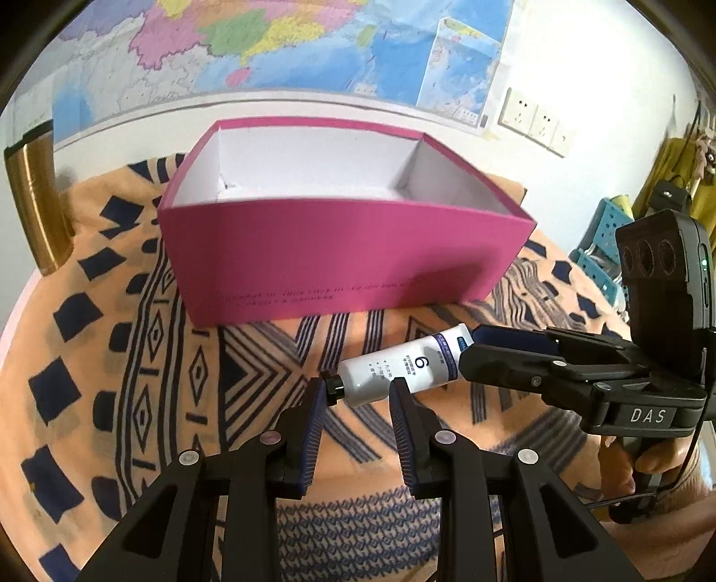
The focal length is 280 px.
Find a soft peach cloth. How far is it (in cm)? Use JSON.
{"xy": [134, 358], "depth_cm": 15.6}
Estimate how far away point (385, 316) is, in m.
0.236
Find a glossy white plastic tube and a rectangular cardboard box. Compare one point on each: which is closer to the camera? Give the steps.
Glossy white plastic tube: at (403, 367), depth ≈ 13.7 cm
Rectangular cardboard box: at (340, 251), depth ≈ 17.4 cm
Compare the depths: 13.7 < 17.4
Closer: glossy white plastic tube
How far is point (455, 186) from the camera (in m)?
0.300
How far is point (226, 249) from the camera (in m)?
0.146
